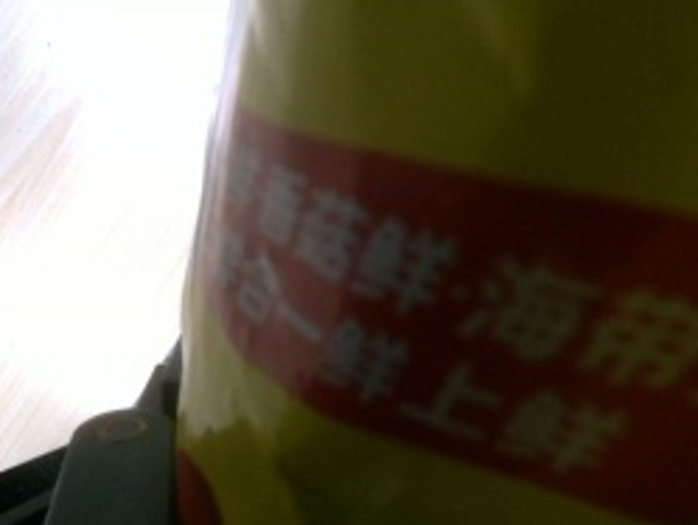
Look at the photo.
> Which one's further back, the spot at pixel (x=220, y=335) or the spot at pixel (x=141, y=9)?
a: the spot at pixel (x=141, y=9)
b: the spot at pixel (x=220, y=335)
a
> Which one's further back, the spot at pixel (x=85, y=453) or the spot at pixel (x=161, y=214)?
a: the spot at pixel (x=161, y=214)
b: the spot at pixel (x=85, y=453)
a
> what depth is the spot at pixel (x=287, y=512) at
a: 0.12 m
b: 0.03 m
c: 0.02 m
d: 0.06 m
d
